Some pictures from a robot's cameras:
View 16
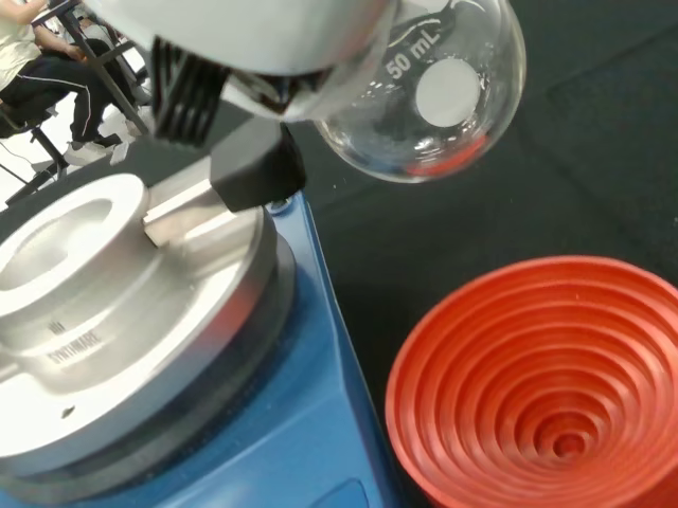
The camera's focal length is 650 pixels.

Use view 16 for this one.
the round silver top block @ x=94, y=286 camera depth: 8.5 inches
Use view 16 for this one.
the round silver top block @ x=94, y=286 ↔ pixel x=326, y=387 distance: 3.3 inches
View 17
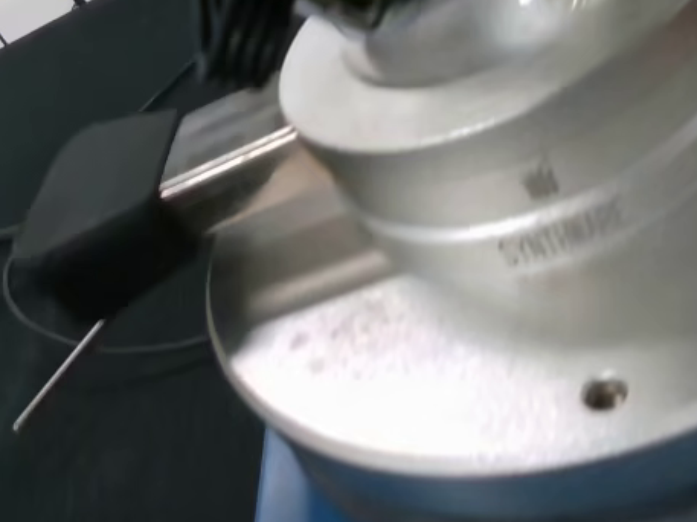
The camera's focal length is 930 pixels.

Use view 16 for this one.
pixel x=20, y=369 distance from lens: 9.3 inches
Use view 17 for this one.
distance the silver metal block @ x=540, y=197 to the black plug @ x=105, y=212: 3.2 inches
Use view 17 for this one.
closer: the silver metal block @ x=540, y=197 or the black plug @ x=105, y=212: The silver metal block
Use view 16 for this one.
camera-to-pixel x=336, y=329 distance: 9.2 inches
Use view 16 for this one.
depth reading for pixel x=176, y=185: 9.4 inches
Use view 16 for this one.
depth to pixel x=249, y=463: 8.0 inches
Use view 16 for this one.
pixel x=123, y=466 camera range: 8.3 inches
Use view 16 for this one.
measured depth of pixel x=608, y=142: 13.5 inches
